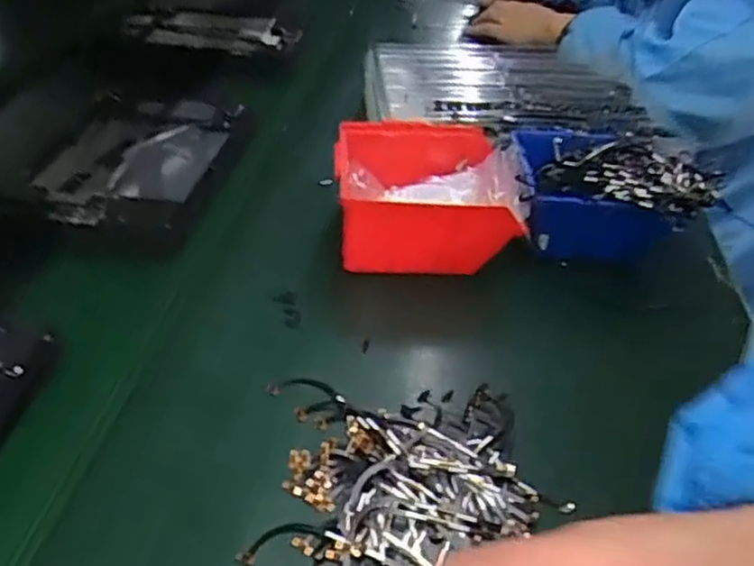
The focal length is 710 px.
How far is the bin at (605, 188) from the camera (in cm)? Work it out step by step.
Edges: (518, 179), (718, 179)
Actual size ≈ 15.8 cm
Size in pixels = 718 - 518 = 200 px
Depth = focal length × actual size / size in pixels = 710 × 15.8 / 200 = 56.1 cm
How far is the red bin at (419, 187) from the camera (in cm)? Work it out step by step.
Edges: (338, 202), (520, 202)
Actual size ≈ 14.1 cm
Size in pixels = 520 - 338 = 182 px
Depth = focal length × actual size / size in pixels = 710 × 14.1 / 182 = 55.0 cm
